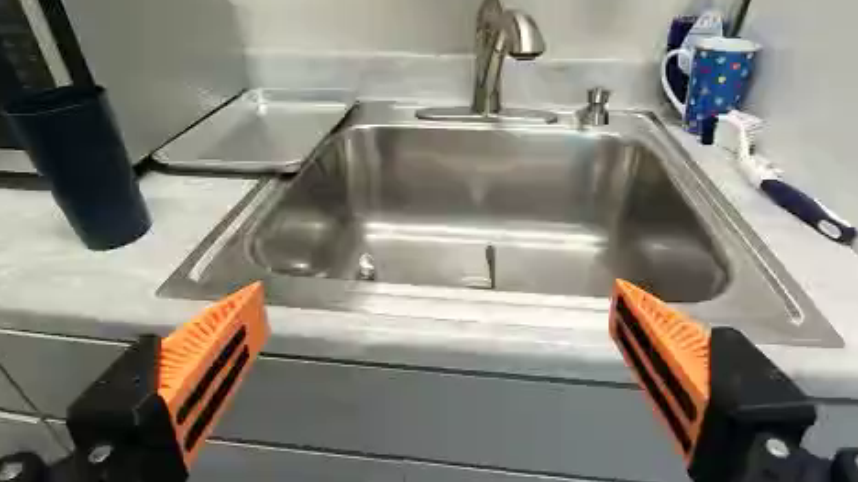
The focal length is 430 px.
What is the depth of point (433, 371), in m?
0.375
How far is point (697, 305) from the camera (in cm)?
37.9
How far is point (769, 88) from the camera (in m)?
0.591
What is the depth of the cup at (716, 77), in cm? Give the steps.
Real span ≈ 11.0 cm
Opposite edges: (697, 42), (733, 107)
Span in the image = √((733 − 697)² + (107 − 42)²) = 74 px
Distance from the camera = focal length × real span / span in the image = 430 × 11.0 / 74 = 63.9 cm
